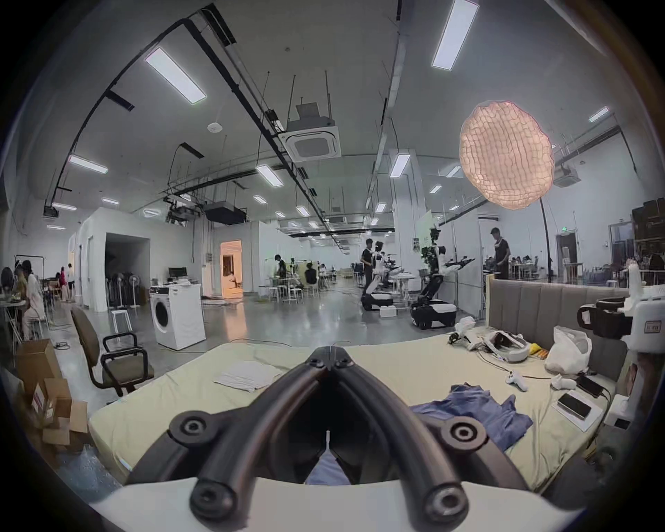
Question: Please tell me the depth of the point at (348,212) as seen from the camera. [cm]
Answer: 872.3 centimetres, roughly.

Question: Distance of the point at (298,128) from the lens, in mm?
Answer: Around 2774 millimetres.

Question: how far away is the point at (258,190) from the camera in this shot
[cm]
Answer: That's 770.9 centimetres.

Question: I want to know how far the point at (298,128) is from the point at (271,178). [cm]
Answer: About 207.8 centimetres apart.

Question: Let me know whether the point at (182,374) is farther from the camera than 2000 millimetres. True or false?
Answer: false

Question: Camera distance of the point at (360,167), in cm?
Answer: It's 731.8 centimetres away.

